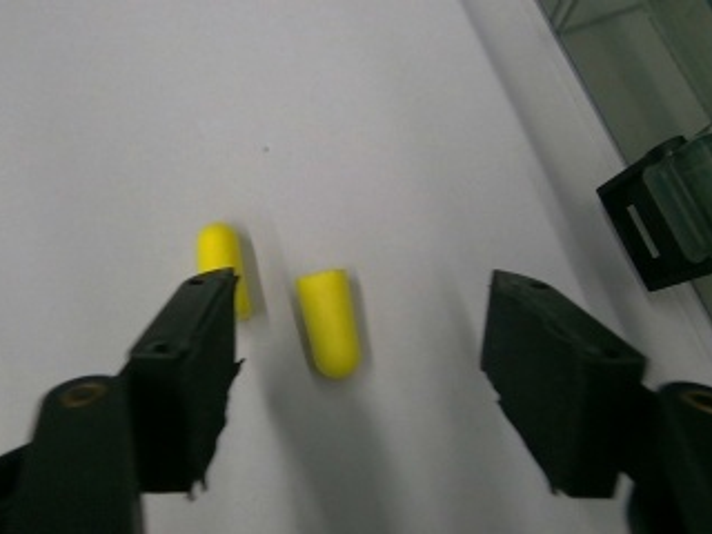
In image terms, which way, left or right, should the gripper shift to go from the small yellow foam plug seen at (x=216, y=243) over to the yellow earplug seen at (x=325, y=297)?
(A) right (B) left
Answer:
A
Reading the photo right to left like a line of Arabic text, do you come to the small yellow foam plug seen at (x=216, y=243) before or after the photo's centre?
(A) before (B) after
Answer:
B
